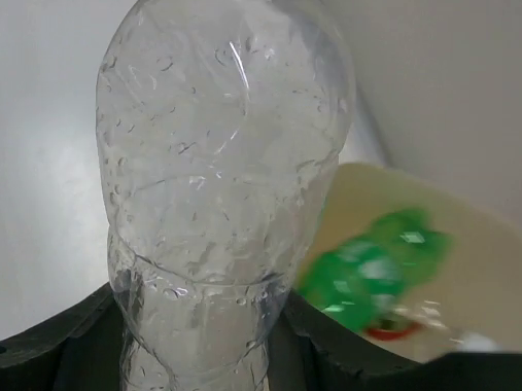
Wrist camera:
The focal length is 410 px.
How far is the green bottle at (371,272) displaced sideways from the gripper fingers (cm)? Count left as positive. -11.2
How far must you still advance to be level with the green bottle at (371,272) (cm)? 7.3
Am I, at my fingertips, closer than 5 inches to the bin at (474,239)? No
